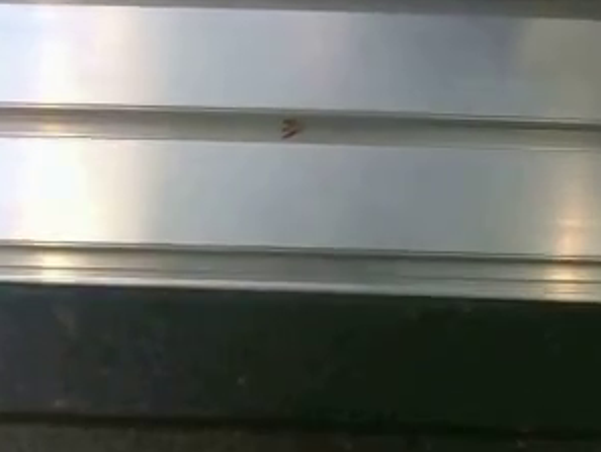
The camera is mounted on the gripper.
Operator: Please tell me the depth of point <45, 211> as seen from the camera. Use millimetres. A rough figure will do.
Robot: 232
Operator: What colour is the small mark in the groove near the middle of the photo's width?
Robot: The small mark is reddish-brown.
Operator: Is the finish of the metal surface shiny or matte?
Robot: Shiny
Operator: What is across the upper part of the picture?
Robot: It is a metal surface with long grooves running across it.
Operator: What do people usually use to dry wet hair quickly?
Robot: A hair dryer
